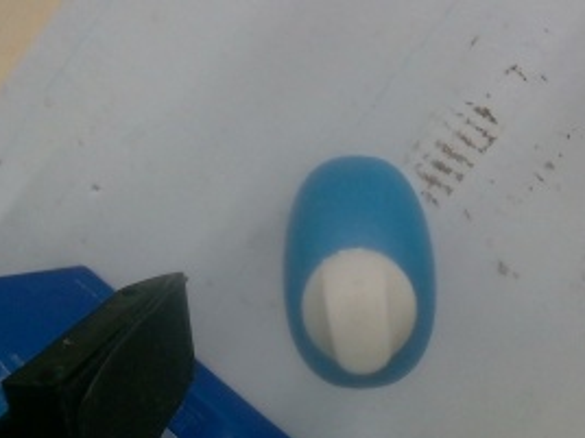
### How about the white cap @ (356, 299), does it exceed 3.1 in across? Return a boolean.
false

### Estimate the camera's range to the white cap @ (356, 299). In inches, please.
The depth is 5 in.

